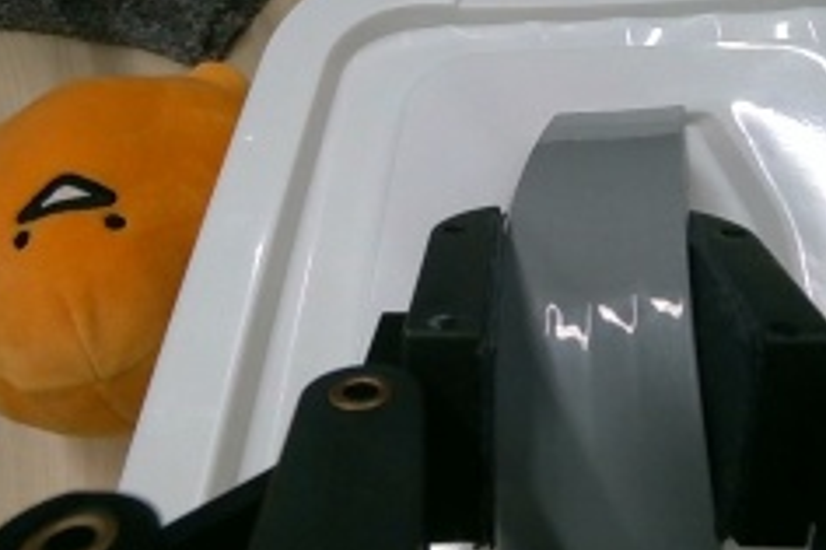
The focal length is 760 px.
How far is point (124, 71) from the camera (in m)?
0.41
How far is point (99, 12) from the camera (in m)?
0.41
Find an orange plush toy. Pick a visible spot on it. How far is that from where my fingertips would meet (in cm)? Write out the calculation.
Where the fingertips would meet: pixel (570, 258), depth ~ 11.2 cm
Orange plush toy: pixel (82, 183), depth ~ 23.5 cm
Ahead = object depth - fingertip depth = 23.5 - 11.2 = 12.3 cm
Right of the fingertips ~ -14.2 cm
Down from the fingertips ~ -1.6 cm
Straight-line distance = sqrt(ahead**2 + right**2 + down**2) = sqrt(12.3**2 + (-14.2)**2 + (-1.6)**2) = 18.9 cm
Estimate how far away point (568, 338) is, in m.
0.08
